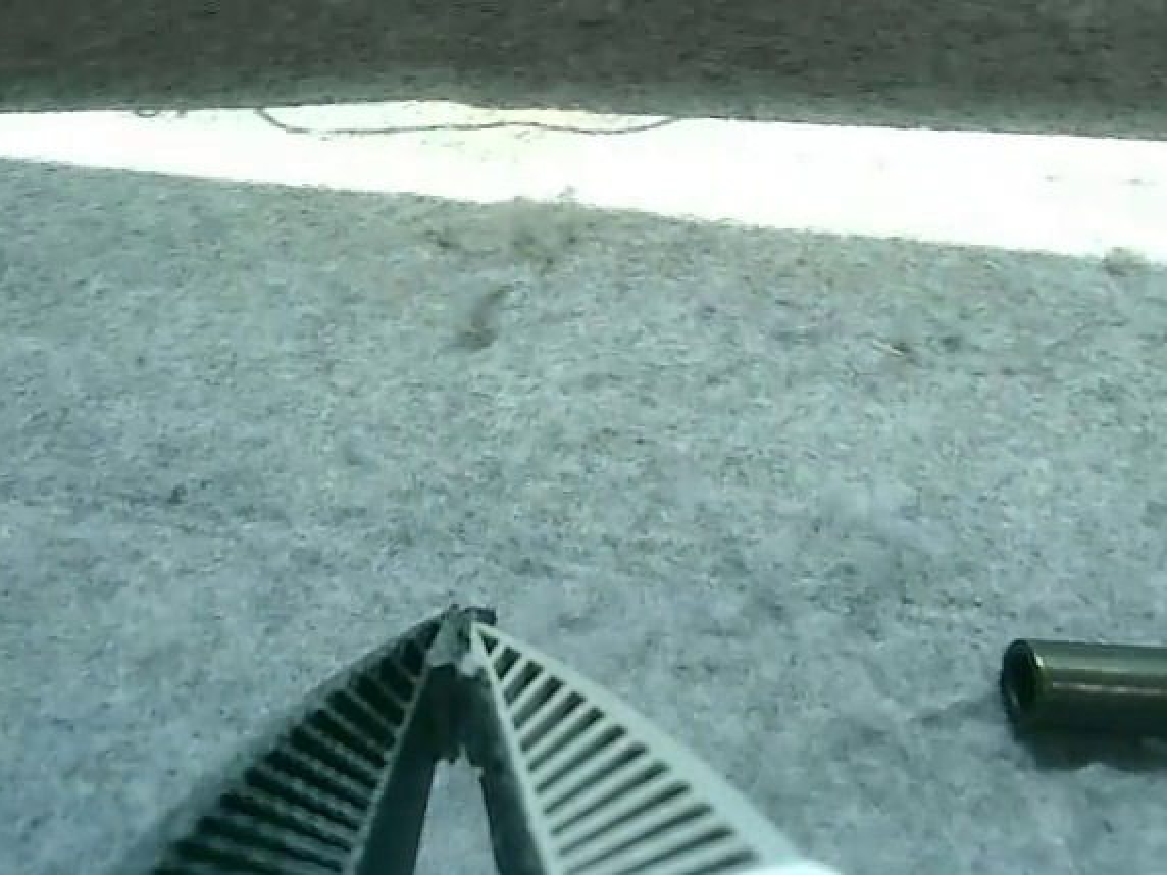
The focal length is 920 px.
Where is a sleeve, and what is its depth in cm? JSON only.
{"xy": [1086, 688], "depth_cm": 18.2}
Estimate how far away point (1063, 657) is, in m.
0.185
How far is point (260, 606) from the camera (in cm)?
22.1
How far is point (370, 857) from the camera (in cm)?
9.0
